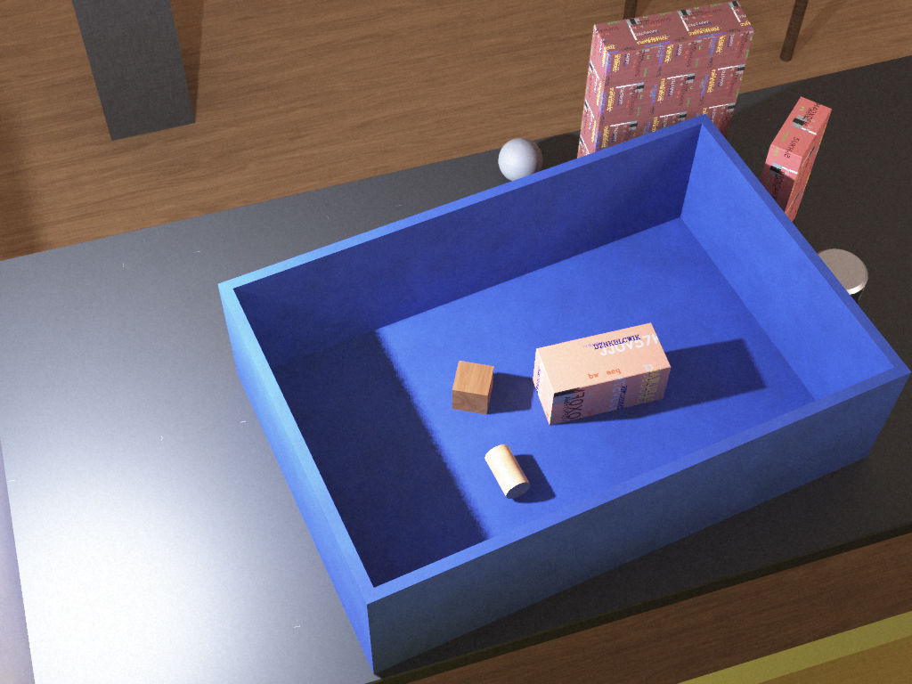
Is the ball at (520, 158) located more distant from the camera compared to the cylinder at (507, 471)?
Yes
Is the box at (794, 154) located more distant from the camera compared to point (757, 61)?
No
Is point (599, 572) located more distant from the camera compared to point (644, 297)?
No
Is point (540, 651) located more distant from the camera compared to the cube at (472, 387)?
Yes
